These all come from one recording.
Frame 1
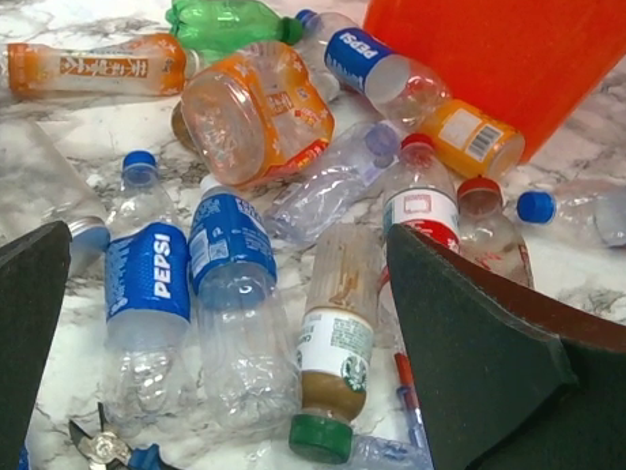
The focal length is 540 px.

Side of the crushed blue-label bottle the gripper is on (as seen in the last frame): right
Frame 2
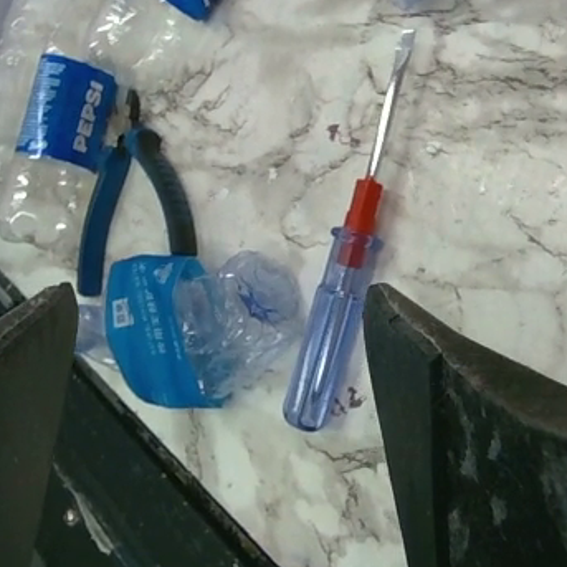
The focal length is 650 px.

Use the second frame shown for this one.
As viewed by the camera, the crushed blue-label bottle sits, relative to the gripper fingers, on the left.
